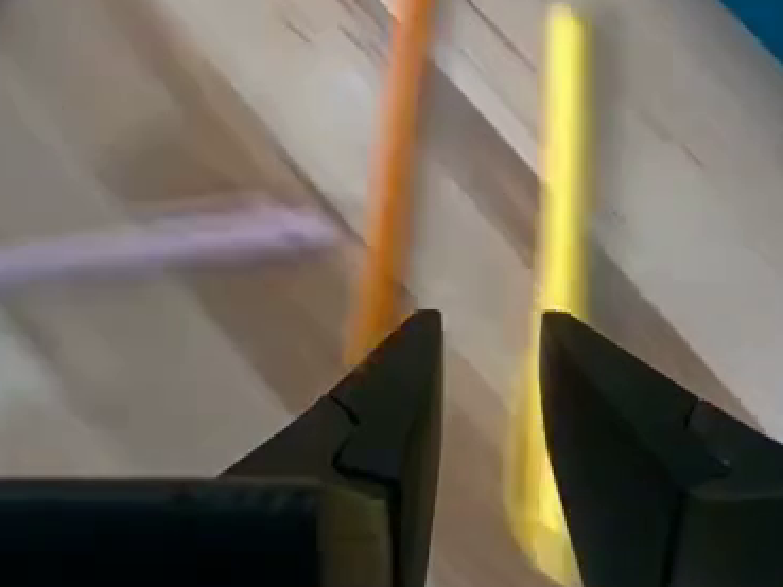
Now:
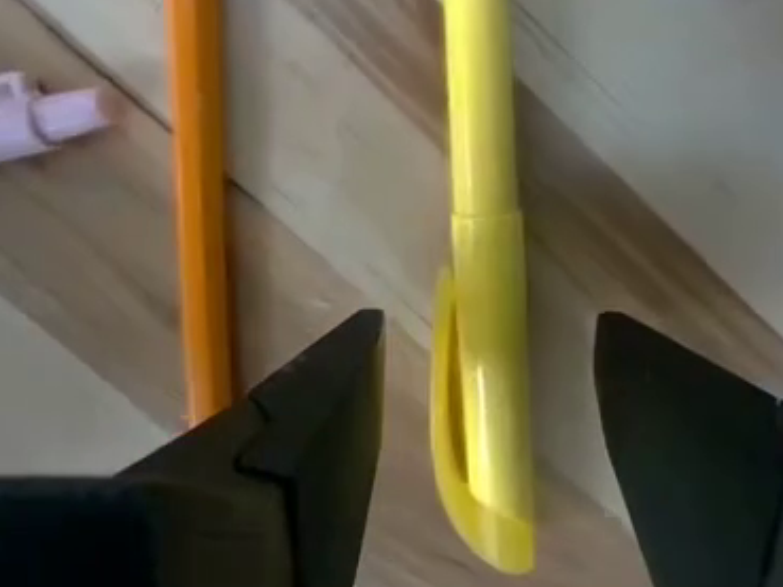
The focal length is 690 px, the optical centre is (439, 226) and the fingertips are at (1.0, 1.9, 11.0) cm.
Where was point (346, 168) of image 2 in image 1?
[471, 280]
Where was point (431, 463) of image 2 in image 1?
[502, 495]
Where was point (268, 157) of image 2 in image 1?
[422, 270]
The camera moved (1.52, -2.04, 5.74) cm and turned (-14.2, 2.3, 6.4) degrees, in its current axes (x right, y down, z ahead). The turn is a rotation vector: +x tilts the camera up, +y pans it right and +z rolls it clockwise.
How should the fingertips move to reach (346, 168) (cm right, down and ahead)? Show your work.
Same point in image 1: (471, 280)
Lens distortion: small
Corrected for the turn = (471, 280) rotated by (14.2, -2.3, -6.4) degrees = (440, 106)
Parallax in x = 440 - 346 = 94 px
Pixels from centre = 440 - 439 = 1 px
Depth = (focal length * move right - pixels from centre * move ahead) / parallax = (690 * 1.52 - 1 * 5.74) / 94 = (1048.8 - 5.74) / 94 = 1043.06 / 94 = 11.1 cm
Right of the camera = (x - centre x) * depth / focal length = (346 - 439) * 11.1 / 690 = -1.5 cm
Down from the camera = (y - centre y) * depth / focal length = (168 - 226) * 11.1 / 690 = -0.9 cm
From the fingertips = (right, down, depth) - fingertips = (-1.5, -0.9, 11.1) - (1.0, 1.9, 11.0) = (-2.5, -2.8, 0.1) cm
Would closing now pinch that exact spot? no
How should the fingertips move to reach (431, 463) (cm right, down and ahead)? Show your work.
Same point in image 1: (502, 495)
Lens distortion: small
Corrected for the turn = (502, 495) rotated by (14.2, -2.3, -6.4) degrees = (490, 305)
Parallax in y = 305 - 463 = -158 px
Pixels from centre = 305 - 226 = 79 px
Depth = (focal length * move down - pixels from centre * move ahead) / parallax = (690 * (-2.04) - 79 * 5.74) / (-158) = (-1407.6 - 453.46) / (-158) = -1861.06 / (-158) = 11.8 cm
Right of the camera = (x - centre x) * depth / focal length = (431 - 439) * 11.8 / 690 = -0.1 cm
Down from the camera = (y - centre y) * depth / focal length = (463 - 226) * 11.8 / 690 = 4.1 cm
From the fingertips = (right, down, depth) - fingertips = (-0.1, 4.1, 11.8) - (1.0, 1.9, 11.0) = (-1.1, 2.2, 0.8) cm
Would closing now pinch that exact spot? no
